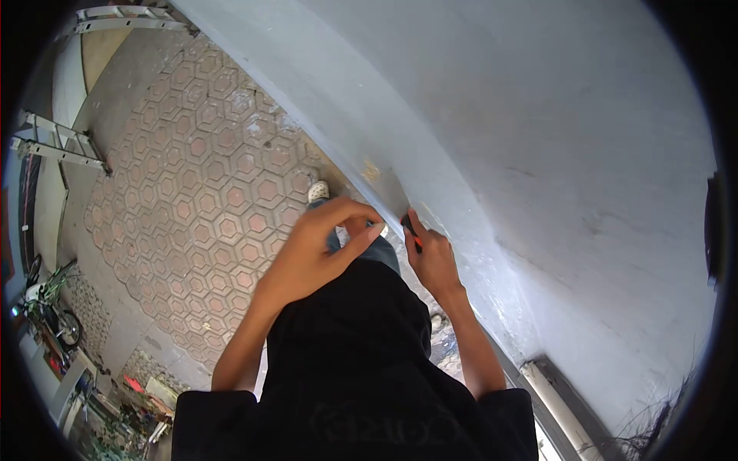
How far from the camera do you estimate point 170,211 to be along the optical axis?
114.5cm

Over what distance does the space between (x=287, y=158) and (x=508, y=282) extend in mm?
1148

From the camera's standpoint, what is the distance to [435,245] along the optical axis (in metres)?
0.36

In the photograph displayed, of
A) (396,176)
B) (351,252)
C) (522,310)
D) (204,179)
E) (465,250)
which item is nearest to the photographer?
(351,252)

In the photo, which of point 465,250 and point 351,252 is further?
point 465,250

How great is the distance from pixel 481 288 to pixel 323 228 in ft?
1.76

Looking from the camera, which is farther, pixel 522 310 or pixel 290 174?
pixel 290 174

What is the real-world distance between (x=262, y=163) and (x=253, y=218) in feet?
1.05

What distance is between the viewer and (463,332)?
34.3 centimetres

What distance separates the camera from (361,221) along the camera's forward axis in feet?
0.86

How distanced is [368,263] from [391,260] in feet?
1.09

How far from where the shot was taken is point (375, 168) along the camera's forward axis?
451 millimetres

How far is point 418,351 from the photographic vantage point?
38.5cm

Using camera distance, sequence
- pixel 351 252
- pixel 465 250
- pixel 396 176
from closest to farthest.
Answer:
pixel 351 252, pixel 396 176, pixel 465 250

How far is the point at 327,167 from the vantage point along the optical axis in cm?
123.9

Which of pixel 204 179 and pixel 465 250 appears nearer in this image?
pixel 465 250

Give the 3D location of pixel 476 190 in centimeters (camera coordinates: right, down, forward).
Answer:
(21.9, -8.0, 41.5)

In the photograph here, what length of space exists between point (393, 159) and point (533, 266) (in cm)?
34.8

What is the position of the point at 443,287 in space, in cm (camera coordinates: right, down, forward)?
(12.8, 8.9, 35.6)

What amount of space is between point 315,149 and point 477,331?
1.13 m

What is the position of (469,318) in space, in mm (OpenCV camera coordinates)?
(176, 143, 347)

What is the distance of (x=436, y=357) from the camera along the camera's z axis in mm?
672

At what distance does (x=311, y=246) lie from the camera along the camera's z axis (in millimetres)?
222
